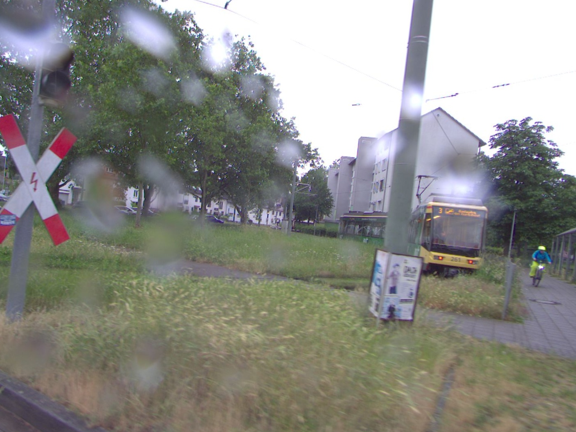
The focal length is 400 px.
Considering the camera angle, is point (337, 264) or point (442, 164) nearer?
point (337, 264)

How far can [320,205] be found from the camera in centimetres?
7313

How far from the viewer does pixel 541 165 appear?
37203 mm

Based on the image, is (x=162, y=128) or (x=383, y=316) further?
(x=162, y=128)

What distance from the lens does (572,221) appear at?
108 feet

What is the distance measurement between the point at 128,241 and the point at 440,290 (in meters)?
10.1

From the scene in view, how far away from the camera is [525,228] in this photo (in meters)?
35.1

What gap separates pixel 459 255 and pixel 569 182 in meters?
24.1

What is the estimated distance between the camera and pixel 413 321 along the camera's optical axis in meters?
5.79

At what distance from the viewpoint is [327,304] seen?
5.46 metres

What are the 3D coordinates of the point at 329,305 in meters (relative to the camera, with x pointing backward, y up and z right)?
(-5.60, -1.19, 0.57)

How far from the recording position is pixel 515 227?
3757cm

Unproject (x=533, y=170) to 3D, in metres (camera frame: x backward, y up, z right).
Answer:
(-36.54, 3.69, 20.70)

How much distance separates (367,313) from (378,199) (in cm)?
5175

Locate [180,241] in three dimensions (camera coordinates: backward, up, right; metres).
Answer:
(-13.35, -0.83, -3.66)

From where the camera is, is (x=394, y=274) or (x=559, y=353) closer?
(x=394, y=274)

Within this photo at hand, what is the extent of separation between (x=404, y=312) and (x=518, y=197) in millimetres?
38911

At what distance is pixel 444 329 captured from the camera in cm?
598

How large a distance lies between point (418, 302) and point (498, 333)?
7.87 feet

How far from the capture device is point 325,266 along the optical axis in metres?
13.2

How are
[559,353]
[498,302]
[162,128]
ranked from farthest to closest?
[162,128], [498,302], [559,353]

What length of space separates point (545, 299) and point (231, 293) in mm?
10846

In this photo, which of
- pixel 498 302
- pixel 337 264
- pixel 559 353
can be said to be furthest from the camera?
pixel 337 264
